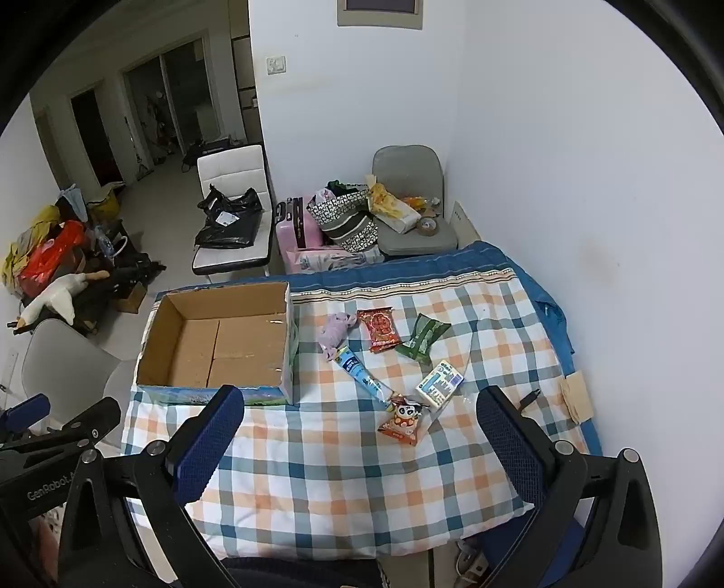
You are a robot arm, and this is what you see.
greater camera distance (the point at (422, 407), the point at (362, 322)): point at (362, 322)
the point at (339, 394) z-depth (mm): 566
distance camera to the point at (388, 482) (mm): 454
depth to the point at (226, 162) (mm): 1263
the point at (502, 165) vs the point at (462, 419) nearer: point at (462, 419)
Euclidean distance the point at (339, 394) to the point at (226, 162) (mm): 1387
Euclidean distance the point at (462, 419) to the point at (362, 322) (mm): 328
